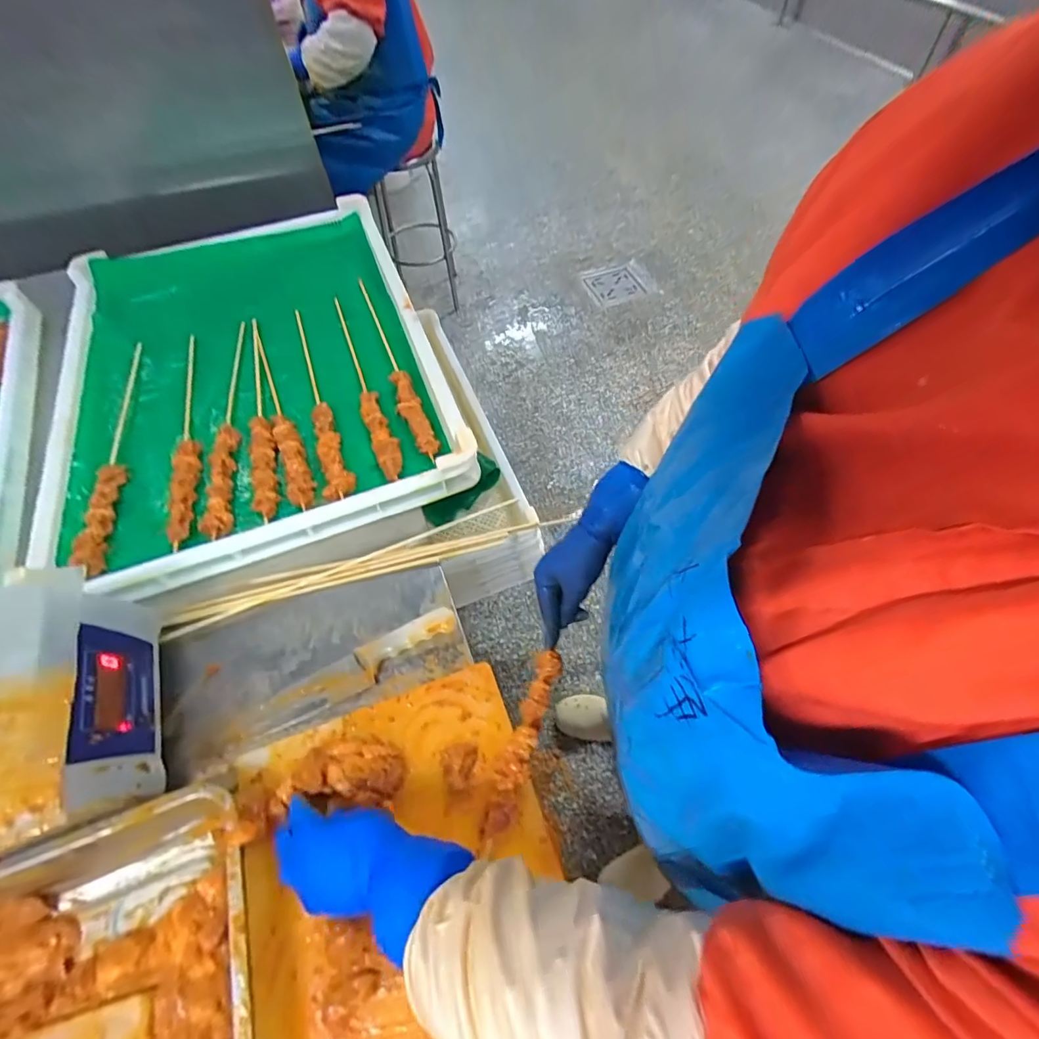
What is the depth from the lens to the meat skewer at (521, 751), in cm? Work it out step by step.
Edges: (545, 649), (484, 858)
Physical size parallel to the image plane ≈ 21.8 cm
Apparent size = √((545 - 484)² + (858 - 649)²) = 218 px
Focal length ≈ 500 px
Distance from the camera = focal length · physical size / apparent size = 500 · 21.8 / 218 = 50.0 cm
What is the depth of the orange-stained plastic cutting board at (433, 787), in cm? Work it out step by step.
Edges: (423, 682), (423, 1038)
Physical size parallel to the image plane ≈ 31.8 cm
Apparent size = 1038 - 682 = 356 px
Distance from the camera = focal length · physical size / apparent size = 500 · 31.8 / 356 = 44.7 cm
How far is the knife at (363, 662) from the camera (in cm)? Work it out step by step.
Edges: (254, 732), (455, 614)
Physical size parallel to the image plane ≈ 26.8 cm
Apparent size = √((455 - 254)² + (732 - 614)²) = 233 px
Distance from the camera = focal length · physical size / apparent size = 500 · 26.8 / 233 = 57.5 cm
